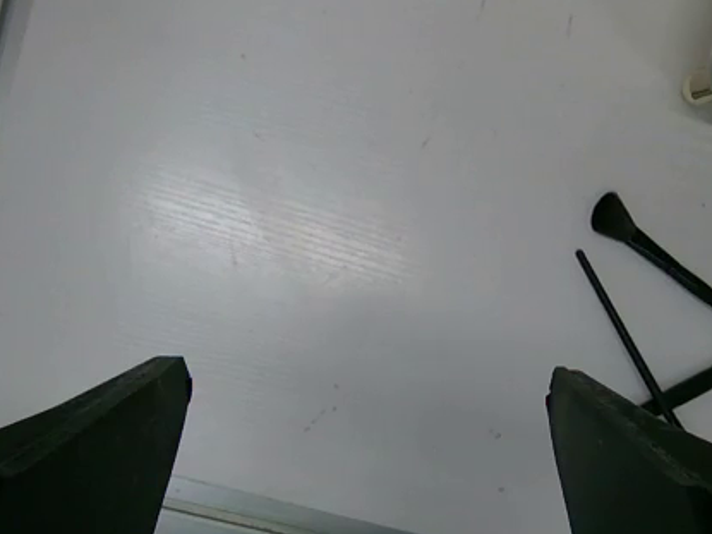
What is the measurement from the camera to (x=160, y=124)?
48.3cm

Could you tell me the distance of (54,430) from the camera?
0.328 ft

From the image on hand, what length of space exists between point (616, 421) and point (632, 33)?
0.453 m

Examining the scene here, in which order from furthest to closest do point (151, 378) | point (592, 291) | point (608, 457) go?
1. point (592, 291)
2. point (151, 378)
3. point (608, 457)

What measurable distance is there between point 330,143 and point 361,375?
165 mm

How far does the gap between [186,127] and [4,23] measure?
150mm

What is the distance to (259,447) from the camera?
47.6cm

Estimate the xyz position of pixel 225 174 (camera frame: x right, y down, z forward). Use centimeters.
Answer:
(-9.1, -6.4, 48.1)

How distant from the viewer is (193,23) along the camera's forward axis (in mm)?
485

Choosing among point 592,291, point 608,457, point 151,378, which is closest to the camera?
point 608,457

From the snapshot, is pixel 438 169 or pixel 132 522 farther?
pixel 438 169

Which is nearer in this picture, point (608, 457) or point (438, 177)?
point (608, 457)

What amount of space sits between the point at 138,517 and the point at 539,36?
450mm

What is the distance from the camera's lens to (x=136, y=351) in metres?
0.478

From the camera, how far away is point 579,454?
121 millimetres

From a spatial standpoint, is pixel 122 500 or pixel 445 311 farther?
pixel 445 311

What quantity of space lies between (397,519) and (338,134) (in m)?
0.276

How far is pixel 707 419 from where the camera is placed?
1.547ft

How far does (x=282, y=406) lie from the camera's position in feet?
1.562

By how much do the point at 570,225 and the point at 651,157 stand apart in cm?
7.7

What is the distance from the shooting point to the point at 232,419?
18.75 inches

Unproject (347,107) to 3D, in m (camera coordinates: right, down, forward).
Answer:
(-0.006, -0.112, 0.482)

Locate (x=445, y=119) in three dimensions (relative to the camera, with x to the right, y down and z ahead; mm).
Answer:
(64, -104, 481)
